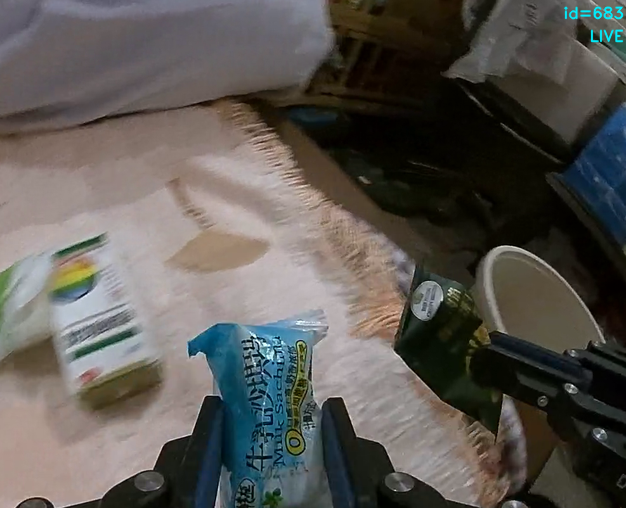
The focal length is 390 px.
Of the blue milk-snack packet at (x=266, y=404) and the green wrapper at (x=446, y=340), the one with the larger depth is the green wrapper.
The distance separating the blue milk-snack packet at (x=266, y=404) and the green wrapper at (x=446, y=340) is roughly 9.4 cm.
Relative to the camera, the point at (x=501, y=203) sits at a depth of 143.3 cm.
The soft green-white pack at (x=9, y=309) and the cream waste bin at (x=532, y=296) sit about 60.2 cm from each other.
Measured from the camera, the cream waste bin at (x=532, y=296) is 51.1 cm away.
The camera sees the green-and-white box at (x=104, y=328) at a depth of 18.7 cm.
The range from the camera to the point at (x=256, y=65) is 34.5 cm.
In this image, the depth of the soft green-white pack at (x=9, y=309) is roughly 17.0 cm.
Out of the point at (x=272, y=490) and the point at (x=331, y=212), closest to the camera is the point at (x=272, y=490).
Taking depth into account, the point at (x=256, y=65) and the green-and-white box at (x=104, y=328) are 28.0 cm apart.
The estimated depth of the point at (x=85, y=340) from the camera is 17.9 cm.
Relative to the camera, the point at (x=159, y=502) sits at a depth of 6.4 cm.
